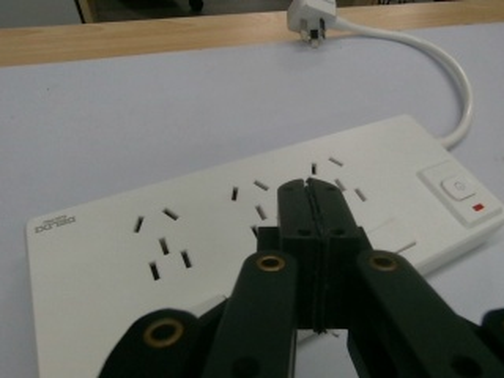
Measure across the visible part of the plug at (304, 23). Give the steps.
Physical size ≈ 3.9 cm
Edge pixels: (287, 23), (333, 23)
Apparent size = 333 − 287 = 46 px
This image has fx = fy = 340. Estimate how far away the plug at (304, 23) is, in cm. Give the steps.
Depth = focal length × physical size / apparent size = 340 × 3.9 / 46 = 28.8 cm
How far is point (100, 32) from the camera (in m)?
0.314
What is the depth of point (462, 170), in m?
0.189
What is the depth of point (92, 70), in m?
0.245
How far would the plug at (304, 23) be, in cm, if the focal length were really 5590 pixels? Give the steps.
Depth = focal length × physical size / apparent size = 5590 × 3.9 / 46 = 473.9 cm
